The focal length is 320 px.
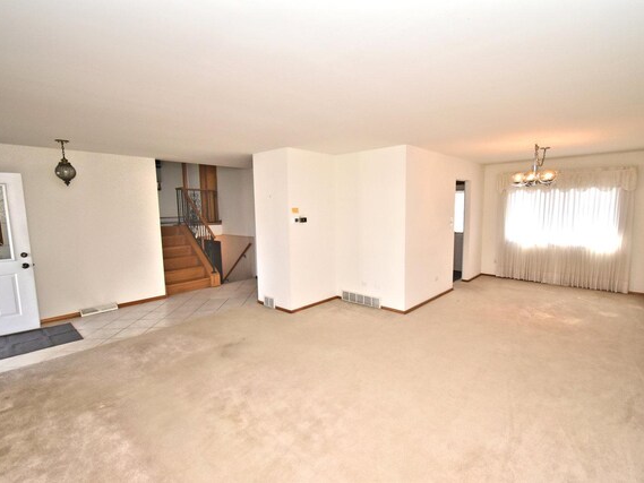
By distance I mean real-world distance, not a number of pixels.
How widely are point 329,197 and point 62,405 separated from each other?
13.2 feet

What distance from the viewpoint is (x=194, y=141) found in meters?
4.19

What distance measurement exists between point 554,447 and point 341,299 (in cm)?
368

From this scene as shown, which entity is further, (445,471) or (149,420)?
(149,420)

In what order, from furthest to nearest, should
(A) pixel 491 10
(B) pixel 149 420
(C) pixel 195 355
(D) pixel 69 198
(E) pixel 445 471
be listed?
1. (D) pixel 69 198
2. (C) pixel 195 355
3. (B) pixel 149 420
4. (E) pixel 445 471
5. (A) pixel 491 10

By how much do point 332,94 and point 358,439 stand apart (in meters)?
2.49

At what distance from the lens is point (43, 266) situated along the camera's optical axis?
471 centimetres

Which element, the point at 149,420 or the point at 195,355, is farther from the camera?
the point at 195,355

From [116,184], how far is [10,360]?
2.72 meters

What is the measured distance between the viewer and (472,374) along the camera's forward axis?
116 inches

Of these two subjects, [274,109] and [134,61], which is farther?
[274,109]

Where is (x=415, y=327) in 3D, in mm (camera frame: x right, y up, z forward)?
(1238, -1127, 4151)

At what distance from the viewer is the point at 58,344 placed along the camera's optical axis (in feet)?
13.1

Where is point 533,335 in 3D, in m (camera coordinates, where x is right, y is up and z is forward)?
(2.56, -1.13, 3.75)

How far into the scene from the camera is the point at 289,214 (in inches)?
186

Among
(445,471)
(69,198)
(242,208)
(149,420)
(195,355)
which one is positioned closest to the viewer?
(445,471)

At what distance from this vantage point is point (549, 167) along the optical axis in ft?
19.3

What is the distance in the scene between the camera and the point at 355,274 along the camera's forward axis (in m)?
5.28

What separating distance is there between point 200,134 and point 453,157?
4154 millimetres

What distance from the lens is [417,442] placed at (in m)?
2.13

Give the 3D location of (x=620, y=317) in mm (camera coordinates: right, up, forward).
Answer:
(4125, -1046, 4230)

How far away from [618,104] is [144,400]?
4.75 meters

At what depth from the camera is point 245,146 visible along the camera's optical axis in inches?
177
